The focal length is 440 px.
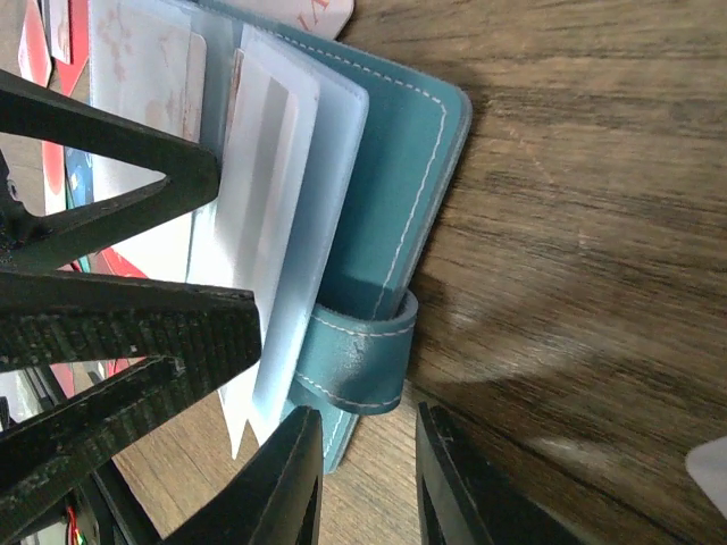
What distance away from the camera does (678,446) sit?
0.07 metres

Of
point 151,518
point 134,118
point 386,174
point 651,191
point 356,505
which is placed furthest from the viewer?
point 151,518

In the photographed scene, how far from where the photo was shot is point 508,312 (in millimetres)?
81

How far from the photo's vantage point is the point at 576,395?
0.07 metres

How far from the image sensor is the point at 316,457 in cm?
8.9

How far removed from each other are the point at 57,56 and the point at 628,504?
0.32 meters

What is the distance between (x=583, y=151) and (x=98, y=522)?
0.40 m

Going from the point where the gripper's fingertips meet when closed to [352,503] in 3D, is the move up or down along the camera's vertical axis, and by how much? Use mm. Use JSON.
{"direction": "down", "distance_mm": 30}

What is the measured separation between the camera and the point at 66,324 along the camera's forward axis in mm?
62

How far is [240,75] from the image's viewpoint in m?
0.11

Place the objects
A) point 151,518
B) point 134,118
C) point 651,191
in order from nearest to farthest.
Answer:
point 651,191
point 134,118
point 151,518

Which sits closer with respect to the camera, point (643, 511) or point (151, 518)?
point (643, 511)

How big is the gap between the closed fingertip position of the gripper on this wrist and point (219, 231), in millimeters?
70

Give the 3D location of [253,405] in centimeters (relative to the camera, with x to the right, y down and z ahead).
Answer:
(-2.9, 3.5, 11.7)

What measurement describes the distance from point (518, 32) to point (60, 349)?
0.09 metres

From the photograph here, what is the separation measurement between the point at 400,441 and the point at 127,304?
0.226 feet

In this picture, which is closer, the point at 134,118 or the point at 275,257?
the point at 275,257

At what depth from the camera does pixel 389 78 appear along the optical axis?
0.268 ft

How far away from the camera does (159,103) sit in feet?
0.44

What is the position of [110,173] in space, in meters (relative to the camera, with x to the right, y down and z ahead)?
(-0.093, -0.037, 0.163)

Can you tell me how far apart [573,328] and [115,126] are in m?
0.12

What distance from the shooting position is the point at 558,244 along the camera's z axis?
0.07 m

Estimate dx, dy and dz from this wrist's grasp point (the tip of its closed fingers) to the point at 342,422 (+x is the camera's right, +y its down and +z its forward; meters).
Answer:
(-0.006, 0.003, 0.015)

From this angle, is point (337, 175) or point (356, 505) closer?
point (337, 175)

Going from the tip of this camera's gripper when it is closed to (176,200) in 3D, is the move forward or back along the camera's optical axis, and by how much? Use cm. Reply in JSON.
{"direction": "forward", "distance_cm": 3.8}

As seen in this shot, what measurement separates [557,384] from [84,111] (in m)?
0.13

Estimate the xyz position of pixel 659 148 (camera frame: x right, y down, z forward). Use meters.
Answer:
(0.042, -0.017, 0.061)
